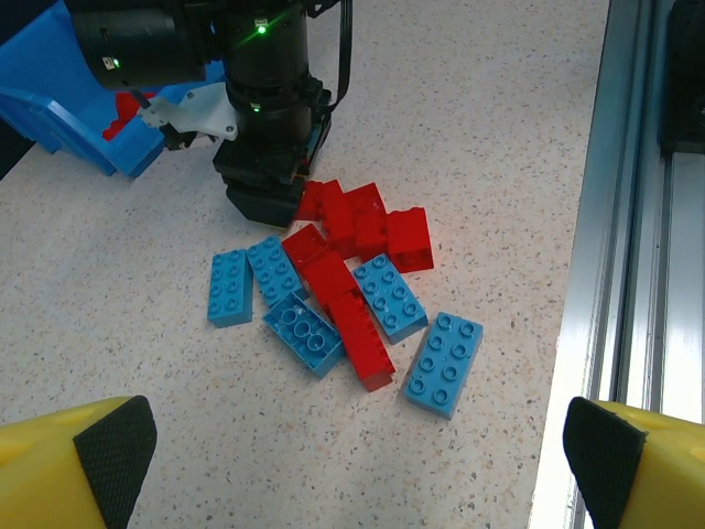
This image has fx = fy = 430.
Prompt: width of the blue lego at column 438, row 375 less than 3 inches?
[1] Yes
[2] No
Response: [1]

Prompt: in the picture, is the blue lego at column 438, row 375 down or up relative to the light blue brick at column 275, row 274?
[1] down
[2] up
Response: [1]

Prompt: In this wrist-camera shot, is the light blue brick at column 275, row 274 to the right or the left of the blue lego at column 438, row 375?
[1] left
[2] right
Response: [1]

